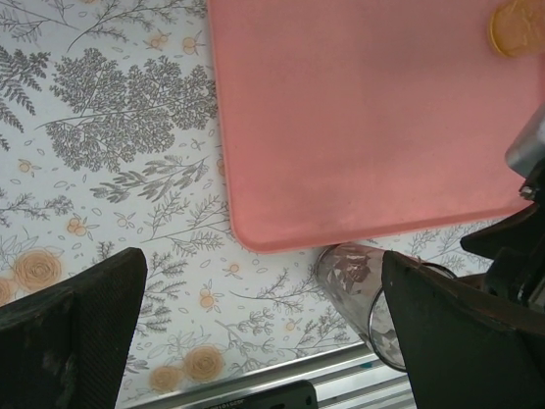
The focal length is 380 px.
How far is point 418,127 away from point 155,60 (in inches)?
10.85

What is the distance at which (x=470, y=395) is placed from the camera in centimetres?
8.6

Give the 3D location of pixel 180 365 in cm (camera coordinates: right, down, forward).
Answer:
(-9.3, 16.2, 38.0)

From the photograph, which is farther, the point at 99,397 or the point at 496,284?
the point at 496,284

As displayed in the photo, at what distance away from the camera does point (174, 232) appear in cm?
36.5

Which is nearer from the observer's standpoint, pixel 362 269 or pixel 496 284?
pixel 496 284

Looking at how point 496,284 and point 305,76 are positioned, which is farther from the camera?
point 305,76

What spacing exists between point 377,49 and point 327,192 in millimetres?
154

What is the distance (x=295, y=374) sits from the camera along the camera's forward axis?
0.41 metres

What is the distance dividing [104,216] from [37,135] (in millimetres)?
89

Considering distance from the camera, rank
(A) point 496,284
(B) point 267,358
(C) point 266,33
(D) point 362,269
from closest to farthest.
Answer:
(A) point 496,284 < (D) point 362,269 < (C) point 266,33 < (B) point 267,358

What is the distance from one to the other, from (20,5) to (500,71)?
48.1cm

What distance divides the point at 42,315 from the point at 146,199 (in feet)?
0.93

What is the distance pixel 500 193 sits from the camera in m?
0.45

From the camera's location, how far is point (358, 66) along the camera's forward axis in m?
0.39

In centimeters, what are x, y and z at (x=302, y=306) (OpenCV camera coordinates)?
(3.1, 10.8, 40.7)

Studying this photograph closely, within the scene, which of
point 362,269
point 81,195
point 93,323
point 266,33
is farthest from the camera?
point 266,33

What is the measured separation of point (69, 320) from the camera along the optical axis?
0.294 ft

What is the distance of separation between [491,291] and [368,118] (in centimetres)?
25.1

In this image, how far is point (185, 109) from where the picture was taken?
0.36m

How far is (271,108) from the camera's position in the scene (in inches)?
14.66

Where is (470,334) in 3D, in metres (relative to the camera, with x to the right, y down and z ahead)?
(0.044, 0.029, 0.086)

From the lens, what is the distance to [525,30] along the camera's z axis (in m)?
0.39
